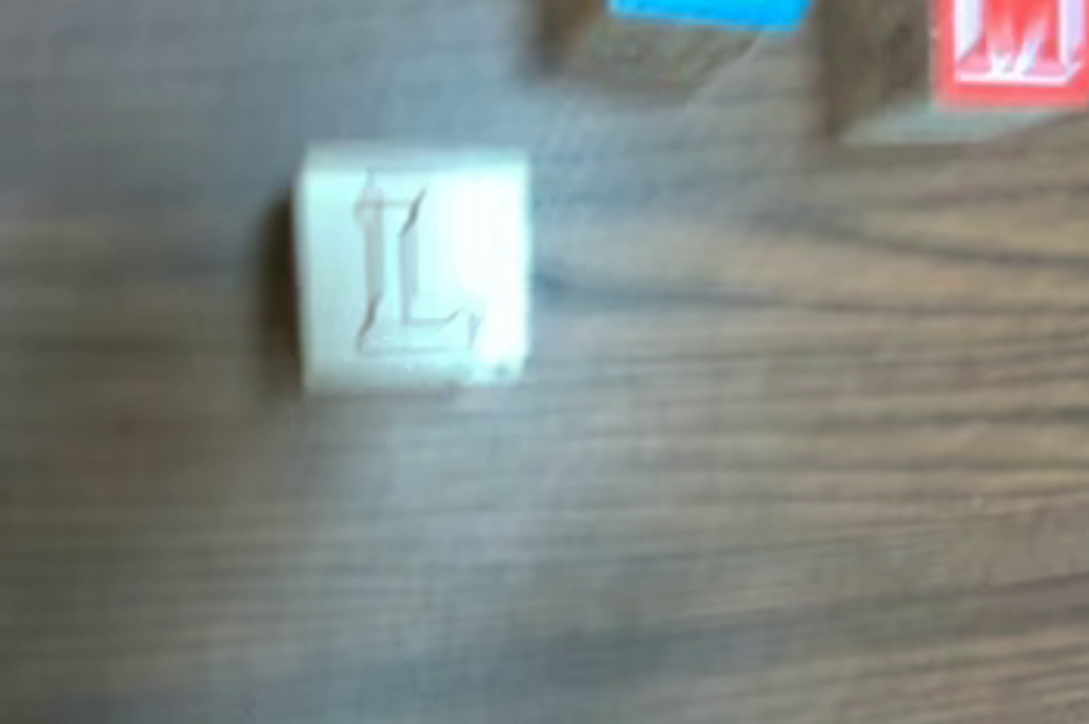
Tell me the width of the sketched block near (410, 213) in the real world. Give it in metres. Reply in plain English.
From the image, the width of the sketched block near (410, 213) is estimated at 0.031 m.
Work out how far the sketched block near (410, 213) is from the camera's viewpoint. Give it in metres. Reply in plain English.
From the viewpoint of this photo, the sketched block near (410, 213) is 0.134 m away.
